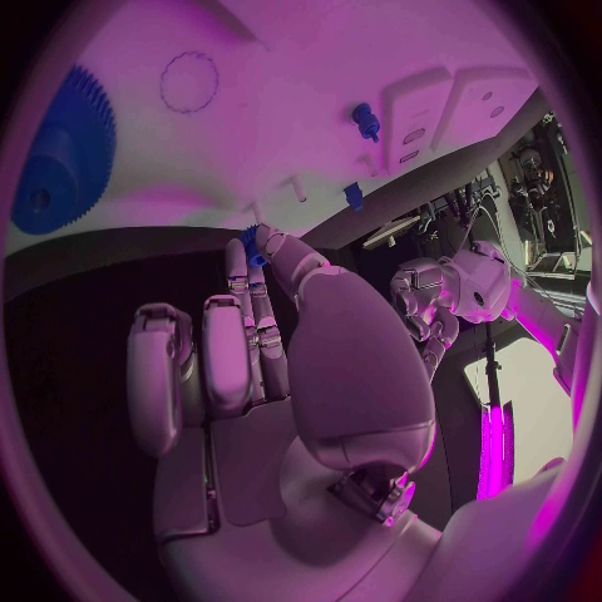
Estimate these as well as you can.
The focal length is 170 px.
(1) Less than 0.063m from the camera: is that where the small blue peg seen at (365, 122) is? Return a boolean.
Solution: false
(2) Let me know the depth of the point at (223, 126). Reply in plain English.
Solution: The point at (223, 126) is at a depth of 0.062m.
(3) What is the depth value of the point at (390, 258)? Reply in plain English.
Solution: The depth of the point at (390, 258) is 2.069m.
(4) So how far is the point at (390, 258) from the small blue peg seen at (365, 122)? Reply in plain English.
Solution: The vector from the point at (390, 258) to the small blue peg seen at (365, 122) has a length of 2.375m.
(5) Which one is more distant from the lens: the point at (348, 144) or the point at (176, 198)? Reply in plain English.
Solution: Of the pair the point at (348, 144) and the point at (176, 198), the one farther out is the point at (348, 144).
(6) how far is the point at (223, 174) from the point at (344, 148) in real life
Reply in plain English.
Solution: Taking depth into account, the point at (344, 148) and the point at (223, 174) are 0.097m apart.
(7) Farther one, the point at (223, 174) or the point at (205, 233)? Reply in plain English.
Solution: Of the point at (223, 174) and the point at (205, 233), the one farther from the camera is the point at (205, 233).
